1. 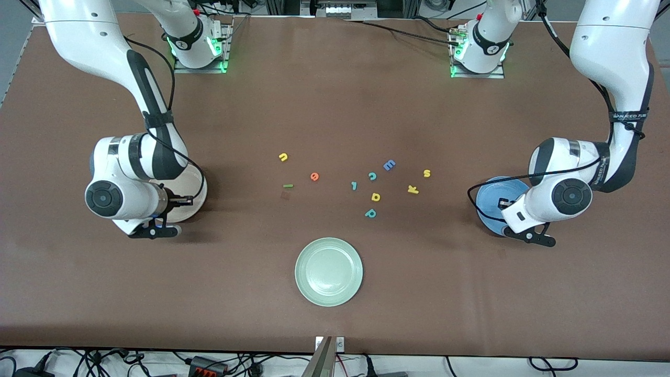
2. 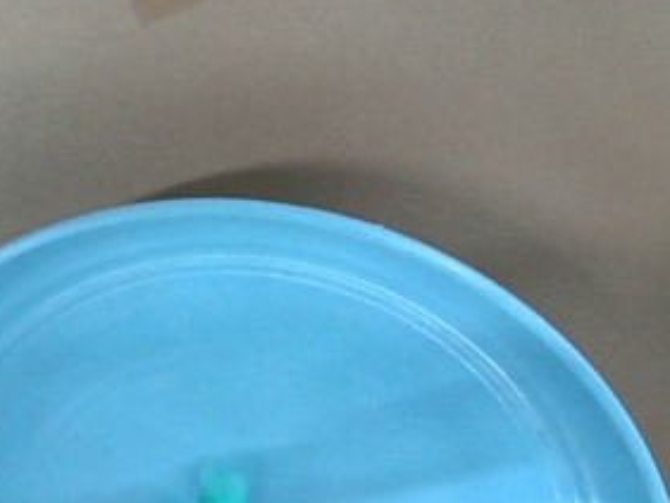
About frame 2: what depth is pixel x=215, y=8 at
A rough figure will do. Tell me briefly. I'd estimate 189 millimetres.
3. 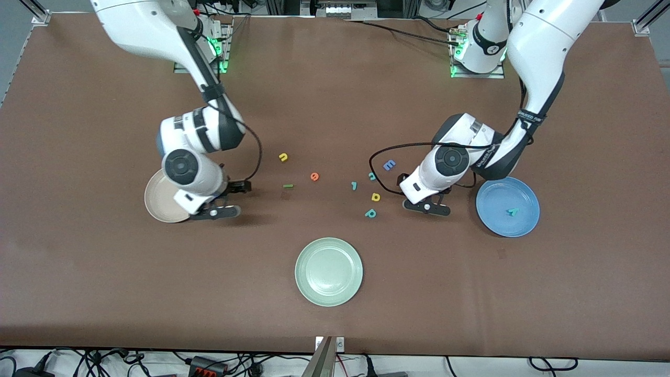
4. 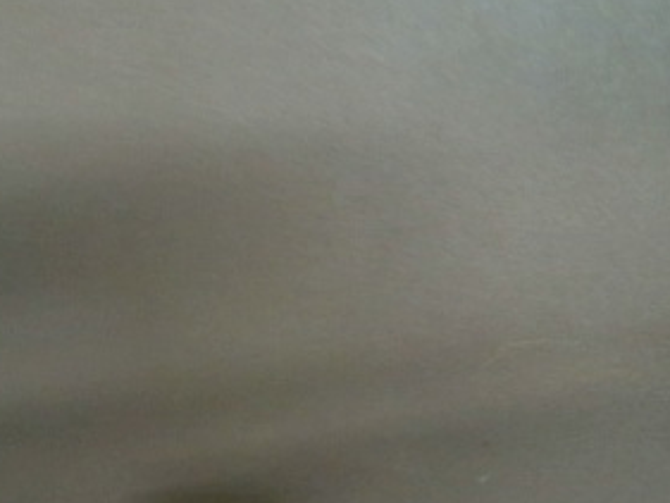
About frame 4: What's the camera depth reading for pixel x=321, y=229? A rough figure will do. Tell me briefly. About 181 millimetres.
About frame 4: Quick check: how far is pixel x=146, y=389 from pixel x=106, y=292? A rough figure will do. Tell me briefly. Close to 22 millimetres.
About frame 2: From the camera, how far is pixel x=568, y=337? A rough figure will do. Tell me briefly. About 206 millimetres.
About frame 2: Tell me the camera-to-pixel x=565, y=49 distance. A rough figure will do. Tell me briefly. Roughly 190 millimetres from the viewpoint.
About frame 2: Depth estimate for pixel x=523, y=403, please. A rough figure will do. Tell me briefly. That's 201 millimetres.
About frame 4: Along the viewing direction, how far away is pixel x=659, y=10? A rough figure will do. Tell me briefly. That's 180 millimetres.
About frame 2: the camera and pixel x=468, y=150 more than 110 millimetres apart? Yes
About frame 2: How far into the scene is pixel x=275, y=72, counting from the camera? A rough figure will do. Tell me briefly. I'd say 192 millimetres.
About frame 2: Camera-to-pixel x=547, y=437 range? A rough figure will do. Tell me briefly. Depth: 203 millimetres.
